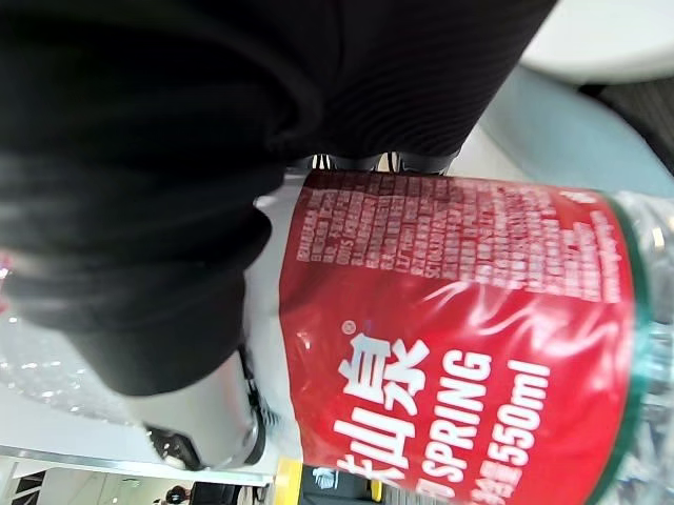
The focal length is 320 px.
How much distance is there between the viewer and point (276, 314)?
0.236 feet

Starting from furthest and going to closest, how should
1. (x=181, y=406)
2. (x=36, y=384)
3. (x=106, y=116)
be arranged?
(x=36, y=384), (x=181, y=406), (x=106, y=116)

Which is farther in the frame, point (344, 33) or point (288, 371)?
point (288, 371)

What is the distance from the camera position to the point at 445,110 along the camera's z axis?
0.064 meters

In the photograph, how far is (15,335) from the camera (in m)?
0.088

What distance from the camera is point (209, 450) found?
0.077 metres

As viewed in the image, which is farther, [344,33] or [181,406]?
[181,406]

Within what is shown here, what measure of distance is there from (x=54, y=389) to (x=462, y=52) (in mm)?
134

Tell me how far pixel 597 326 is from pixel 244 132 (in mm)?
73

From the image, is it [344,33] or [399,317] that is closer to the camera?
[344,33]

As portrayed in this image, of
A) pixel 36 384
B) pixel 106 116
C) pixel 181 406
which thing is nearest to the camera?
pixel 106 116

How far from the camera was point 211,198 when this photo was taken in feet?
0.158

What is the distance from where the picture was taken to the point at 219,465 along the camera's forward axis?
8.2 centimetres

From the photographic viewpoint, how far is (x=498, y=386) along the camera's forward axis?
0.064m

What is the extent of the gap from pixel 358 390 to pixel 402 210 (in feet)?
0.140

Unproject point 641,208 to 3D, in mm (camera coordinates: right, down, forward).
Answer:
(69, -13, 69)

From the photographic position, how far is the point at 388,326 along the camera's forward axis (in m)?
0.068

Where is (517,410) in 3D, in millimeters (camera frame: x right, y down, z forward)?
(38, 29, 64)

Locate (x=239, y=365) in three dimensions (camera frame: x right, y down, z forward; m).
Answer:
(-0.020, 0.023, 0.072)

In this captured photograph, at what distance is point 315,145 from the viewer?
73 millimetres

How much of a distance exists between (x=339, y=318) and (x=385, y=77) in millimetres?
47

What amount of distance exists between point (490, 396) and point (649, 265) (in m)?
0.041

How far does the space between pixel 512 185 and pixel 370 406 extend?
6.4 cm
